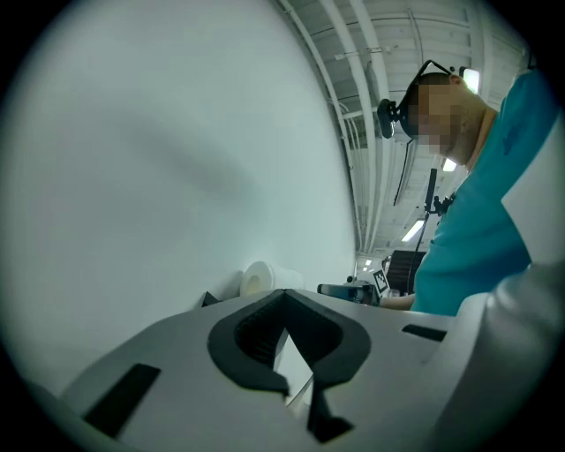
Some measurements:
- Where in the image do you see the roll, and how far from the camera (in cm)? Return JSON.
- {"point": [259, 275], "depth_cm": 22}
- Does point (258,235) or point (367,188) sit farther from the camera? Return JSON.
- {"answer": "point (367,188)"}
